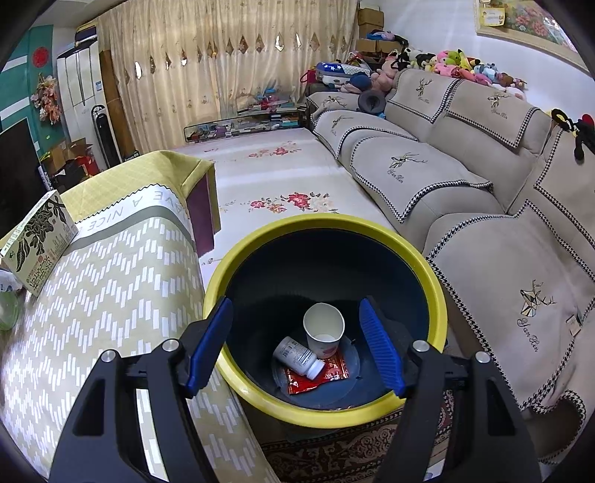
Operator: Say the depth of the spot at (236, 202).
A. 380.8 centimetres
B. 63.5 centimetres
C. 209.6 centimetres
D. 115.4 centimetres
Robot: D
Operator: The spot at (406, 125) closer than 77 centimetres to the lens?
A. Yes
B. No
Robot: B
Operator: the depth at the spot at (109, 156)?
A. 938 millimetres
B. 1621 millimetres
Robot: B
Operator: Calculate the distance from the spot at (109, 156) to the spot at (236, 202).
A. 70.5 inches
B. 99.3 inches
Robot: A
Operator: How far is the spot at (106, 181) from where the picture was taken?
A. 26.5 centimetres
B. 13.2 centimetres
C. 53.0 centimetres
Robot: A
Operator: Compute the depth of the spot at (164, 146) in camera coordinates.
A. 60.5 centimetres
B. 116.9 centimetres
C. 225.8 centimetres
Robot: C
